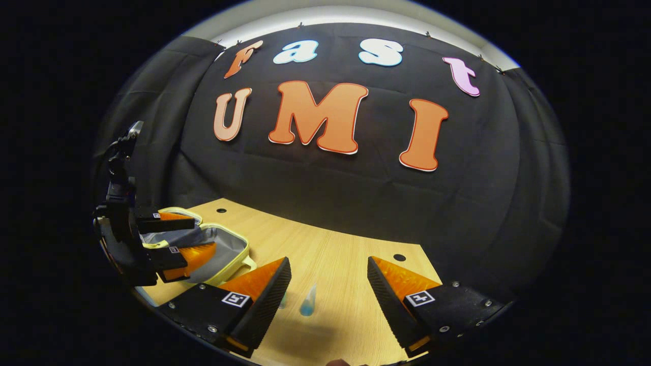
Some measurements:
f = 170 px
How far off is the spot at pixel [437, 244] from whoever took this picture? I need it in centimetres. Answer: 59.3 cm.
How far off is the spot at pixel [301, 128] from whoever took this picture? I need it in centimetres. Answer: 58.4 cm.
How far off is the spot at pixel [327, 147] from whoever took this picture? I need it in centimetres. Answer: 58.0 cm.
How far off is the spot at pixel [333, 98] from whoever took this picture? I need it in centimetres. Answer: 53.0 cm.
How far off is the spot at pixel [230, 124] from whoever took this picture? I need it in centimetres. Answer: 65.6 cm.
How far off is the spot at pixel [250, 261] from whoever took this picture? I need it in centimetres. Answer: 37.5 cm.
